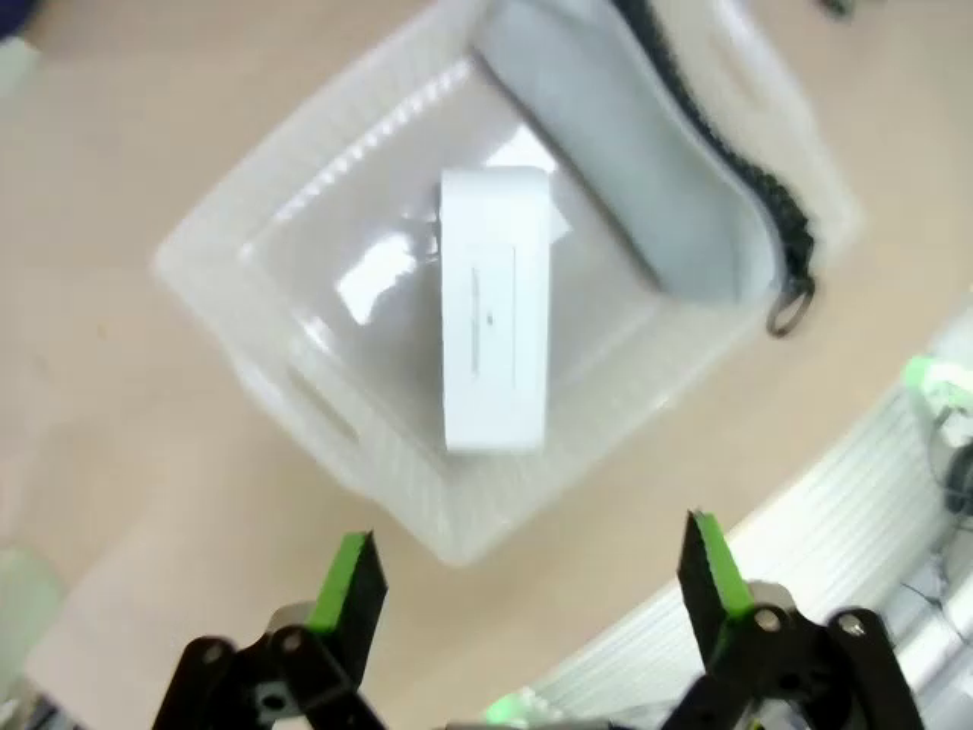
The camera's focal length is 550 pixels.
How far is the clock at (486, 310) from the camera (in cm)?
23.9
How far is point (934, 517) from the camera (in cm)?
64.9
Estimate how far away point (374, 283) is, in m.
0.299
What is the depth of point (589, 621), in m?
0.397
